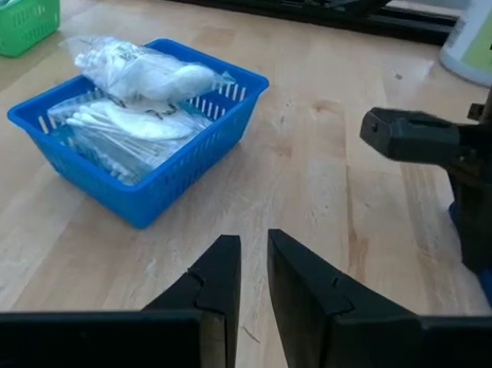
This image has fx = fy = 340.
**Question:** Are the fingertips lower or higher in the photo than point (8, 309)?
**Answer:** higher

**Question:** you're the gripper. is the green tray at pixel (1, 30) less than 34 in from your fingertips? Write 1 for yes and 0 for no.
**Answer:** 1

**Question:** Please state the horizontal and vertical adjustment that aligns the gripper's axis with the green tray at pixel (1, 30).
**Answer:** 9.1 in to the left and 3.2 in up

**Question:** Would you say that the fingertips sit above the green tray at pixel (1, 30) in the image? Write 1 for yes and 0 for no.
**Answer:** 0

